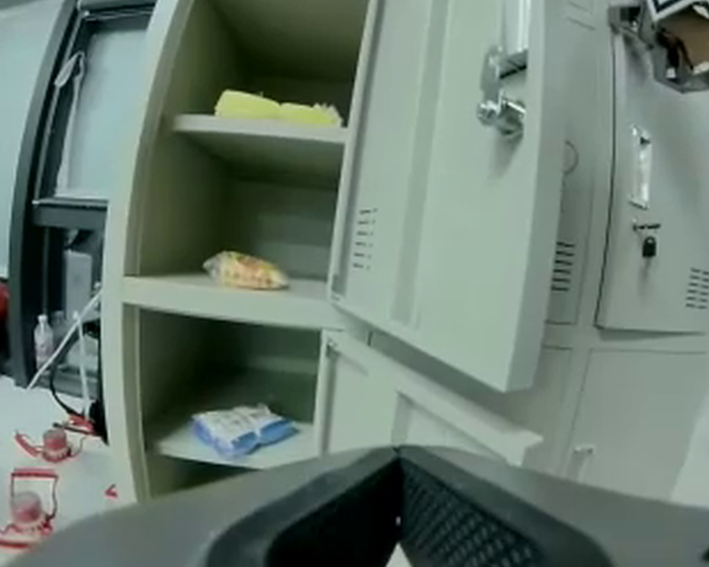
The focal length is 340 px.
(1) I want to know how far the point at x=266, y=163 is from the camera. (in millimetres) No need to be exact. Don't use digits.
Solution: five hundred seventy-six millimetres
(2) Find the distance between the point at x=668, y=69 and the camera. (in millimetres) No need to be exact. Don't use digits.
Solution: two hundred eighty-five millimetres
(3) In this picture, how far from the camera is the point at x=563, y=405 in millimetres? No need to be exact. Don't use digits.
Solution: three hundred ninety-two millimetres
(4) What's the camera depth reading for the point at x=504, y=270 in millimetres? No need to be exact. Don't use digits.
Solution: one hundred fifty-five millimetres
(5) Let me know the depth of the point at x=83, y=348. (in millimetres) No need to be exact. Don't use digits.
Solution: seven hundred fifty-nine millimetres
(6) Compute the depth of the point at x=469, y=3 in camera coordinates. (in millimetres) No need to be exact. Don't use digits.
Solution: one hundred ninety-seven millimetres
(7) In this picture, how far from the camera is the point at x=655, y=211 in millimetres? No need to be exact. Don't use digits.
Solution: three hundred sixty-three millimetres
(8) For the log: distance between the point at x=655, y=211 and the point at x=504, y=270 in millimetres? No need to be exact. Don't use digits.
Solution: four hundred five millimetres
